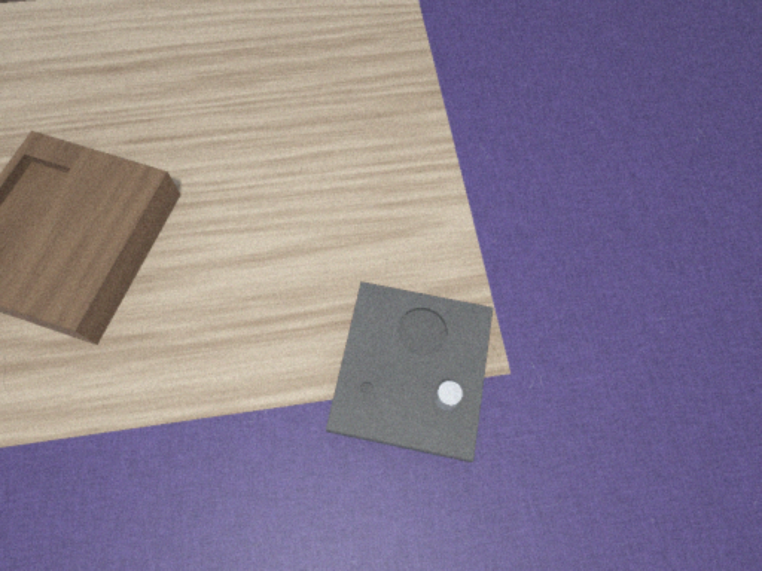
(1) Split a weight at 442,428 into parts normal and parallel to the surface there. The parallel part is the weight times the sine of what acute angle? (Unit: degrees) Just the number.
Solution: 0
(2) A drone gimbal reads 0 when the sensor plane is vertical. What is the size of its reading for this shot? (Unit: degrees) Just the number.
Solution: 67
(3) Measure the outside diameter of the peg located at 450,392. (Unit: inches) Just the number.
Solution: 0.5
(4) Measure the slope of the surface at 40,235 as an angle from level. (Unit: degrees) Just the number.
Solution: 0
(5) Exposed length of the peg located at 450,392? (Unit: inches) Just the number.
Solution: 0.6
